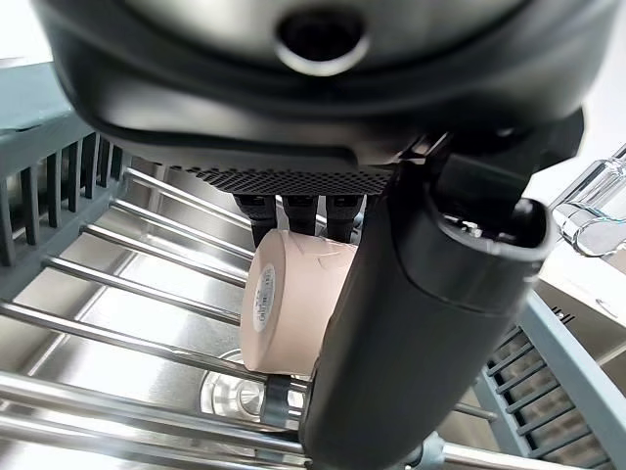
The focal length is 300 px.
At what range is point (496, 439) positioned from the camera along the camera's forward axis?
22.4cm

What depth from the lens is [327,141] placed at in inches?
2.18

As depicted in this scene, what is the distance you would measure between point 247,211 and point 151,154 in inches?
2.95

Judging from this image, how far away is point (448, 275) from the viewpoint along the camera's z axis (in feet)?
0.199

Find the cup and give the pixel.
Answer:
(292,299)

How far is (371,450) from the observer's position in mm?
93

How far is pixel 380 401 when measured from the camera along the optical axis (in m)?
0.081

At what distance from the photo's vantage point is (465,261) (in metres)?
0.059

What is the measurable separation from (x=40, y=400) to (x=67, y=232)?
0.122m

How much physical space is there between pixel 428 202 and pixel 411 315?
0.084 feet

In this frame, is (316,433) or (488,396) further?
(488,396)

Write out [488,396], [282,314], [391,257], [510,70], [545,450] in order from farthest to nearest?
[488,396] > [545,450] > [282,314] > [391,257] > [510,70]

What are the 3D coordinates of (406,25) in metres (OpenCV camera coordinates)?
(0.011, -0.031, 0.041)

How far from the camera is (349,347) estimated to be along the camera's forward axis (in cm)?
8.1

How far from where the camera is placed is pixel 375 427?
0.086m

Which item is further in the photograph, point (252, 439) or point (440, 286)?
point (252, 439)

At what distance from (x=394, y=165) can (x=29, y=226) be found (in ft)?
0.560

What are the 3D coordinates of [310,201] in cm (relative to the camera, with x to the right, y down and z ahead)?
(-0.8, -2.1, 13.6)
